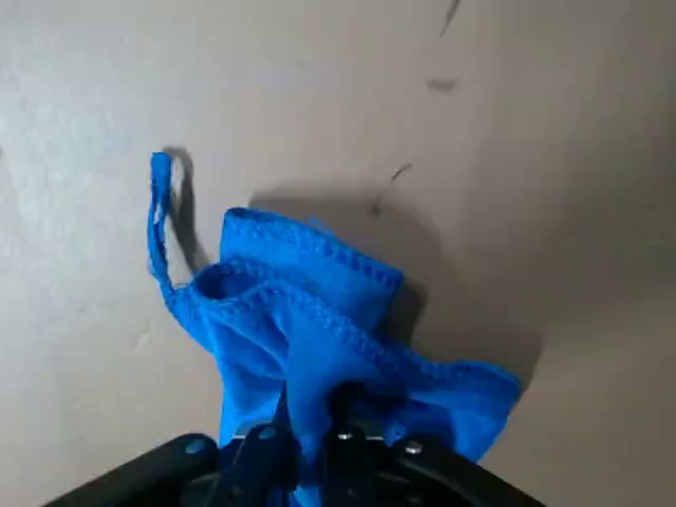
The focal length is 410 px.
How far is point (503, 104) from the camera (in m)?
0.12
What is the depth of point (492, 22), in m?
0.11
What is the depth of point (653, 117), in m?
0.12
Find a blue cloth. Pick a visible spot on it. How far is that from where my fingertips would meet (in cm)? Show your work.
Where the fingertips would meet: pixel (316, 398), depth ≈ 15.6 cm
Blue cloth: pixel (289, 305), depth ≈ 11.9 cm
Ahead = object depth − fingertip depth = 11.9 − 15.6 = -3.7 cm
Right of the fingertips ≈ -0.6 cm
Down from the fingertips ≈ -4.0 cm
Distance = √(ahead² + right² + down²) = √((-3.7)² + (-0.6)² + (-4.0)²) = 5.5 cm
